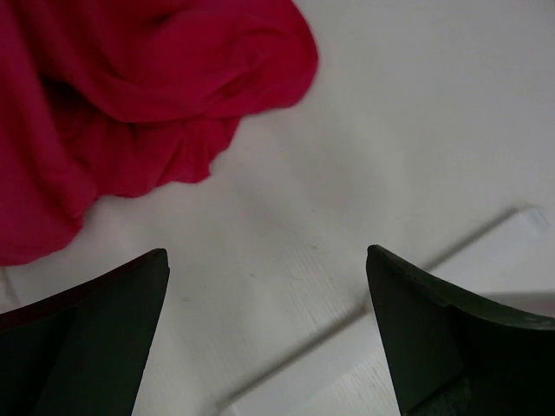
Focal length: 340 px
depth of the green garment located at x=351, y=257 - No green garment in this image.
estimated depth of the spot at pixel x=34, y=23 - 0.213 m.
the shirt located at x=130, y=87 depth estimate - 0.257 m.
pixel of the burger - Can't see any burger.
